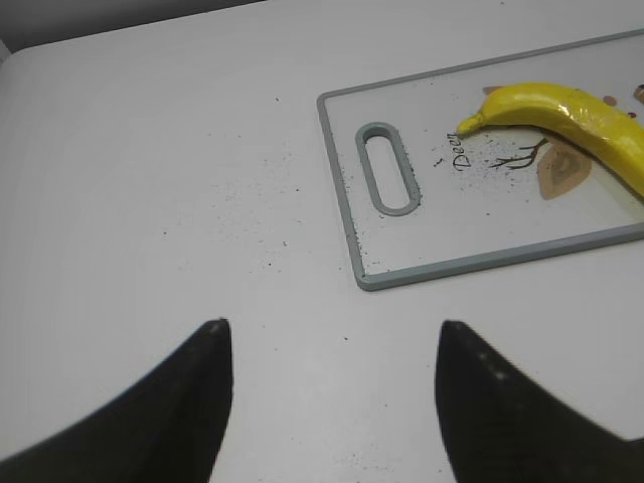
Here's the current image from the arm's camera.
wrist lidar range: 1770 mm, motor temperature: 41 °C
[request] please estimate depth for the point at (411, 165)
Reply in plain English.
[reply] About 0.427m.
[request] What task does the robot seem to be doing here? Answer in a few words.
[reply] Handling a banana on a cutting board
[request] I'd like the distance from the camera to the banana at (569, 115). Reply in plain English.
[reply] 0.401m from the camera.
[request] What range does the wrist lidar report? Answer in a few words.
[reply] 1770 mm
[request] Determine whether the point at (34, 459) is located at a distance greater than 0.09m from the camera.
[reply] nope
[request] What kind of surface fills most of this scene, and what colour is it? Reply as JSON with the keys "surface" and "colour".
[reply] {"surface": "tabletop", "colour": "white"}
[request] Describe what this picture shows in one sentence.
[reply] A yellow banana lies on a white cutting board with a grey border, on a plain white surface, with two dark, blurry gripper fingers at the bottom of the view.
